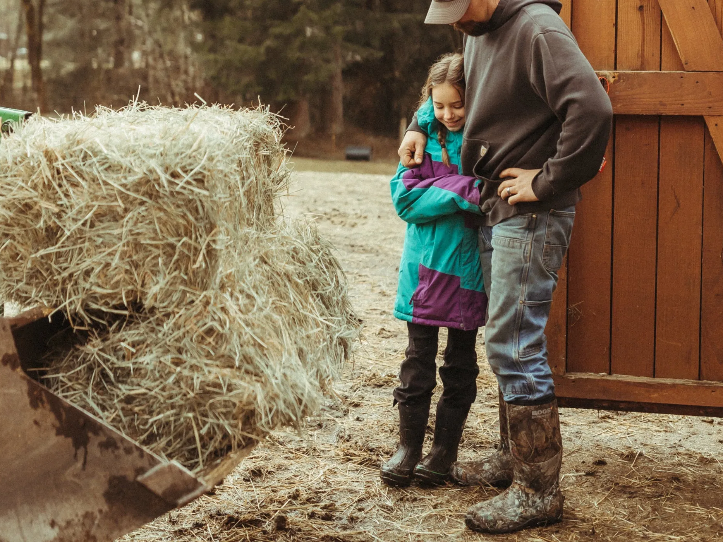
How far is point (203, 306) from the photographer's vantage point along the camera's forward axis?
1988mm

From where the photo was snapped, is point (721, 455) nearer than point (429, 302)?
No

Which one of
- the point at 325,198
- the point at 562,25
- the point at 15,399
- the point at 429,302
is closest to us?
the point at 15,399

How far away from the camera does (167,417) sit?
6.48 feet

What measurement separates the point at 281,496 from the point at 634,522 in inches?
52.6

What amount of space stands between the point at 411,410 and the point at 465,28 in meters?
1.49

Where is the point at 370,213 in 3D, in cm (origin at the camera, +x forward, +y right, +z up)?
(932, 10, 68)

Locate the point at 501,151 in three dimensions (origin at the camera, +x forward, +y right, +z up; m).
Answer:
(2.68, 0.47, 0.41)

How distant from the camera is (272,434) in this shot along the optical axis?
3.59 metres

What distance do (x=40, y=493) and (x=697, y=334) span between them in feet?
8.33

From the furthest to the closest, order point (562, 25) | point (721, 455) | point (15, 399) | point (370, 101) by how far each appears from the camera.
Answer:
point (370, 101)
point (721, 455)
point (562, 25)
point (15, 399)

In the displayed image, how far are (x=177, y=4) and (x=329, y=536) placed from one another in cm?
2091

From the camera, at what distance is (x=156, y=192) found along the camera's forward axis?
1.94 metres

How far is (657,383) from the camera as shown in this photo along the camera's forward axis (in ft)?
10.7

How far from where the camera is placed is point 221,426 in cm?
197

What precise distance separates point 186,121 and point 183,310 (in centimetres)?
56

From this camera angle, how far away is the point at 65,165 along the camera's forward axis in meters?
1.97

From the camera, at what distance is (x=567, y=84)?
2.44 m

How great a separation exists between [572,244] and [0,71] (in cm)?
2206

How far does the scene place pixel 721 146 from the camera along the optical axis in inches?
121

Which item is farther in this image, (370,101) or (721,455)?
(370,101)

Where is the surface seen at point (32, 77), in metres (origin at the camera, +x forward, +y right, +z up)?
(20.76, -8.70, 5.12)

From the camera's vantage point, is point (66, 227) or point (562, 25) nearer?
point (66, 227)
